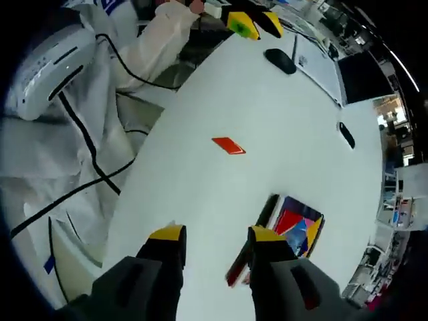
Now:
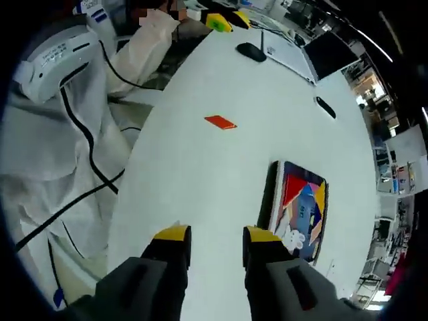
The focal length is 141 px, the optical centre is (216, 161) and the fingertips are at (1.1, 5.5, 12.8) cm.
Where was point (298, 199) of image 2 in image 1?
[288, 233]
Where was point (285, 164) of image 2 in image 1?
[286, 200]
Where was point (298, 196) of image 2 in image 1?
[289, 231]
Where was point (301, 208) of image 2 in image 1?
[289, 241]
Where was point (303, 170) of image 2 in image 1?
[303, 205]
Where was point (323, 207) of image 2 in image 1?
[312, 240]
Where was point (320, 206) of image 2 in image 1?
[310, 239]
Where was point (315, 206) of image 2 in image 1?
[305, 239]
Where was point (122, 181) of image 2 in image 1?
[124, 184]
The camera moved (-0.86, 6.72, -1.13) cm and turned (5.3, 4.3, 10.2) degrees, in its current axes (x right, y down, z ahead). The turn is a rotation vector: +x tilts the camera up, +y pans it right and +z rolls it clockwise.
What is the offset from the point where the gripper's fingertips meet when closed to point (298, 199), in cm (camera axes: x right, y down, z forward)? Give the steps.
Same point in image 1: (288, 233)
Lens distortion: too large to triangulate
Depth by eye ≈ 23.5 cm
Right of the camera ≈ 16.0 cm
Down from the camera ≈ 7.4 cm
Offset = (right, down, depth) − fingertips = (16.0, 7.4, 23.5) − (1.1, 5.5, 12.8) = (14.9, 1.9, 10.7) cm
If I closed now, would that point be between the fingertips? no
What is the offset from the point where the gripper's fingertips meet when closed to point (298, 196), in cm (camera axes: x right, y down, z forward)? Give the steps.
Same point in image 1: (289, 231)
Lens distortion: too large to triangulate
Depth by eye ≈ 23.6 cm
Right of the camera ≈ 16.0 cm
Down from the camera ≈ 6.9 cm
Offset = (right, down, depth) − fingertips = (16.0, 6.9, 23.6) − (1.1, 5.5, 12.8) = (14.9, 1.4, 10.8) cm
If I closed now, would that point be between the fingertips? no
